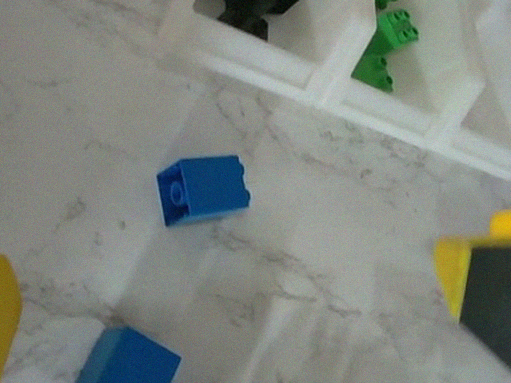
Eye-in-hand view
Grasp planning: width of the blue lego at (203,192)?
0.034 metres
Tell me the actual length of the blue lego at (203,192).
0.049 metres
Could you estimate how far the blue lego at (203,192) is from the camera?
0.283 metres
